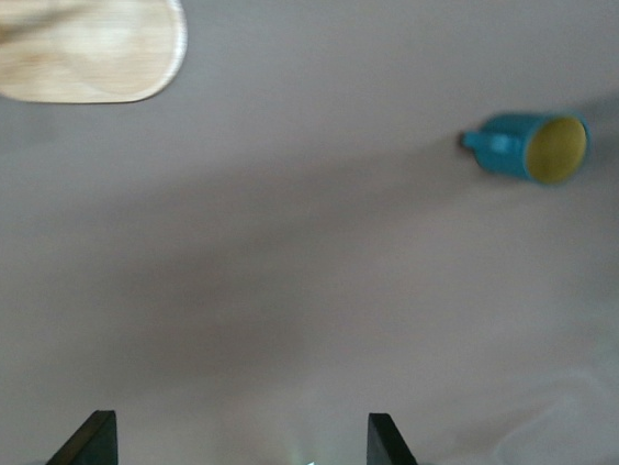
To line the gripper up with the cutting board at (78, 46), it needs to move 7.3 inches to the left.
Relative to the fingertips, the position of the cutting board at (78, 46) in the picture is higher.
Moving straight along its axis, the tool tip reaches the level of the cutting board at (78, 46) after 11.2 inches.
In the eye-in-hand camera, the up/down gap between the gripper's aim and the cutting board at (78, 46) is 10.0 inches up.
